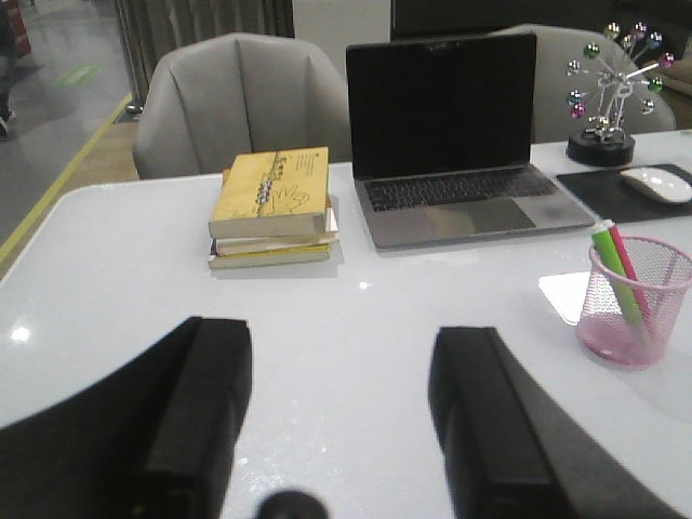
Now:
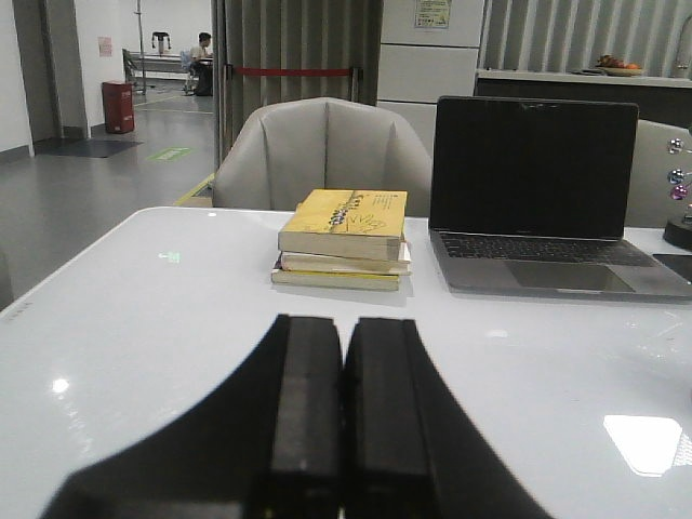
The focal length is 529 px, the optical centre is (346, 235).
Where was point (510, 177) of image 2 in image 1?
[424, 120]
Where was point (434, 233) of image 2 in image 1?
[358, 182]
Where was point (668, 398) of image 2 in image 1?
[558, 336]
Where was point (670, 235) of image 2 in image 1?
[573, 150]
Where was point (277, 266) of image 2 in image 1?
[213, 252]
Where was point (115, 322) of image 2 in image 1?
[67, 342]
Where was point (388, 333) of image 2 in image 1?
on the gripper
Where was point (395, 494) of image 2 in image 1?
on the gripper
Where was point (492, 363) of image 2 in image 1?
[414, 327]
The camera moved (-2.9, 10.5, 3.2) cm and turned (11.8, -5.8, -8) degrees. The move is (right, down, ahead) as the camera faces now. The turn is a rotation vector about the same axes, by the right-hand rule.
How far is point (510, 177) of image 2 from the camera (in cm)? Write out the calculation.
Match in image 1: (424, 120)
Lens distortion: small
With the camera's turn undone = (424, 120) rotated by (-11.8, 5.8, 8) degrees = (485, 245)
Parallax in y = 245 - 177 = 68 px
Pixels from centre = 245 - 235 = 10 px
Depth = (focal length * move down - pixels from centre * move ahead) / parallax = (529 * 10.5 - 10 * 3.2) / 68 = (5554.5 - 32) / 68 = 5522.5 / 68 = 81.2 cm
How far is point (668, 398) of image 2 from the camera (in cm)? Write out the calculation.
Match in image 1: (558, 336)
Lens distortion: small
With the camera's turn undone = (558, 336) rotated by (-11.8, 5.8, 8) degrees = (615, 500)
Parallax in y = 500 - 398 = 102 px
Pixels from centre = 500 - 235 = 265 px
Depth = (focal length * move down - pixels from centre * move ahead) / parallax = (529 * 10.5 - 265 * 3.2) / 102 = (5554.5 - 848) / 102 = 4706.5 / 102 = 46.1 cm
